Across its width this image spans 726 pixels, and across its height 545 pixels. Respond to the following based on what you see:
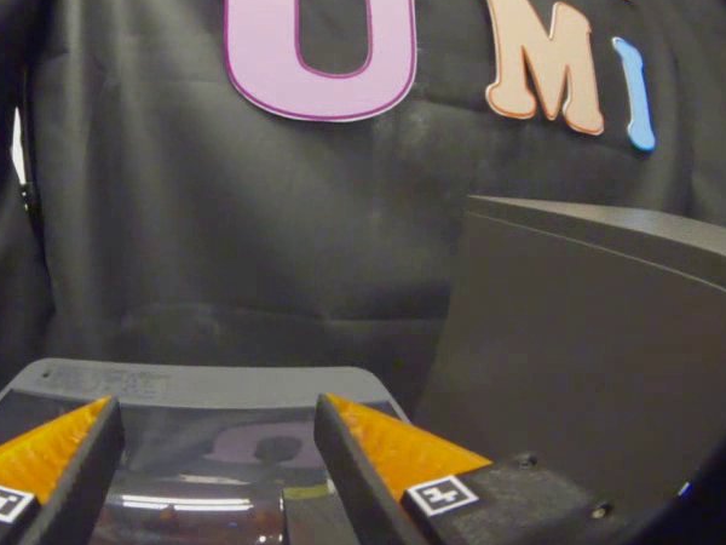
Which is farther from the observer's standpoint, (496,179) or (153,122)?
(496,179)

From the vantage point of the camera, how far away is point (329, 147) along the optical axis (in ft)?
1.66

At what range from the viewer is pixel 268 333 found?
0.59 metres

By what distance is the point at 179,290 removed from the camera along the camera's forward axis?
52.4cm

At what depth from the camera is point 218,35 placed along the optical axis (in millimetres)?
415

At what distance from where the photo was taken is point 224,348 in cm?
57.8

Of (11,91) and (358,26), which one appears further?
(358,26)

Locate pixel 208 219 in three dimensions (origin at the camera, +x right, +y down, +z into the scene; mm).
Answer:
(-205, -81, 498)

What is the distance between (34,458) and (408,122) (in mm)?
559

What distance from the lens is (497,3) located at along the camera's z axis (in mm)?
450

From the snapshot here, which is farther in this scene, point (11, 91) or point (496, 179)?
point (496, 179)

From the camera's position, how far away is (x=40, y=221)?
1.157ft

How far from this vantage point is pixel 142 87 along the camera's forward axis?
405 millimetres

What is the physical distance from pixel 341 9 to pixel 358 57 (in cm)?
8.6

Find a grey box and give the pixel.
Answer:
(605, 338)

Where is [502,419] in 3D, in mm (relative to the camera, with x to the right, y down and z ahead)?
(112, 121, 263)

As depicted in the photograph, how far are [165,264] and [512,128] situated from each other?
0.58 m

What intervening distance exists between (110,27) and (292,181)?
1.184ft
